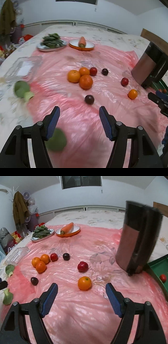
At what distance from the camera does point column 92, row 140 appear? I need it in cm. A rough figure will do. Digits only. 14
Which one is less deep in the scene, point column 49, row 52 or the dark plum @ column 89, row 99? dark plum @ column 89, row 99
Which of these is closer to the viewer: point column 74, row 53 or point column 103, row 28? point column 74, row 53
How far off is point column 123, row 37 from whoever took this picture? I need it in cm. A rough figure will do. Digits only. 101
